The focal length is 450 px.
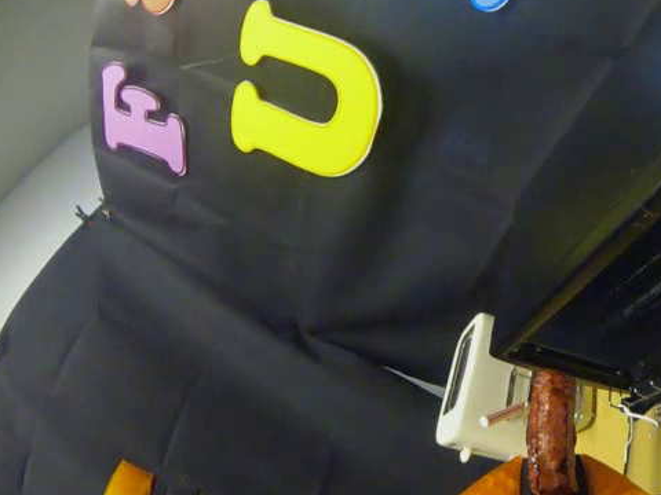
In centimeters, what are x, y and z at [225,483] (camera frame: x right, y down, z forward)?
(-38.7, 70.7, 108.9)

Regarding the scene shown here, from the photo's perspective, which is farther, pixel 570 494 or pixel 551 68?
pixel 551 68

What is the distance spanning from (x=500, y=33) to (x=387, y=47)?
0.155 metres

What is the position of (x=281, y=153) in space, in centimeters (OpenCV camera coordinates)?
(-9.9, -18.5, 78.3)

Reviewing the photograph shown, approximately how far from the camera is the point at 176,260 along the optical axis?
117.5cm

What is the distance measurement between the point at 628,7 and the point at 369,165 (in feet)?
1.550

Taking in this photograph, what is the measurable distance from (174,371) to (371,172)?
1.081 meters

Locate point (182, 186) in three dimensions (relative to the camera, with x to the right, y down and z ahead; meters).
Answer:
(-0.369, -0.159, 1.009)

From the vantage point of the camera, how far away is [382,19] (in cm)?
52.1

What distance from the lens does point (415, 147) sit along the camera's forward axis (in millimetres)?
649

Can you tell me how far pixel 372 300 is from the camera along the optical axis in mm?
918

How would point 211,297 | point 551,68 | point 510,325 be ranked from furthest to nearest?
point 211,297, point 551,68, point 510,325

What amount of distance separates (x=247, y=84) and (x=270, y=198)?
0.266 meters

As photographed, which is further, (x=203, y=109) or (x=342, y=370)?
(x=342, y=370)

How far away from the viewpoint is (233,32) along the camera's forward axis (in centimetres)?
65.5

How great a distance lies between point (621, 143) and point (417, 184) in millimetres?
470

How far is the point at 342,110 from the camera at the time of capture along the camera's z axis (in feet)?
2.162

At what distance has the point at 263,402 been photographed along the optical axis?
1.293 m

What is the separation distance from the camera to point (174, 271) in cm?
119.9

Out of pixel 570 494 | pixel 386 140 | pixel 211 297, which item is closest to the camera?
pixel 570 494

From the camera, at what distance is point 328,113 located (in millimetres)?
678

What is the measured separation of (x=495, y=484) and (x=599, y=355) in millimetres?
327

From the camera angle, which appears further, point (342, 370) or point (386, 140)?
point (342, 370)
